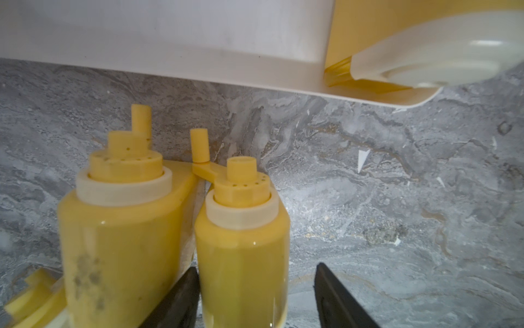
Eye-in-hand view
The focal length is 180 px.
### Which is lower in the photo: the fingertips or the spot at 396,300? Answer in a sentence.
The spot at 396,300 is lower in the photo.

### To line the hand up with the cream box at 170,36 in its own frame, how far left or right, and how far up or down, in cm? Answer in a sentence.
The in-plane displacement from the gripper axis to the cream box at 170,36 amounts to 5.7 cm to the left and 10.6 cm up.

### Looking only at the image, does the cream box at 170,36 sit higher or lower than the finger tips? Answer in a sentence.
In the image, the cream box at 170,36 appears higher than the finger tips.

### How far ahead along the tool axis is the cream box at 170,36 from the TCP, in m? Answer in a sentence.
The approach-axis offset between the TCP and the cream box at 170,36 is 0.082 m.

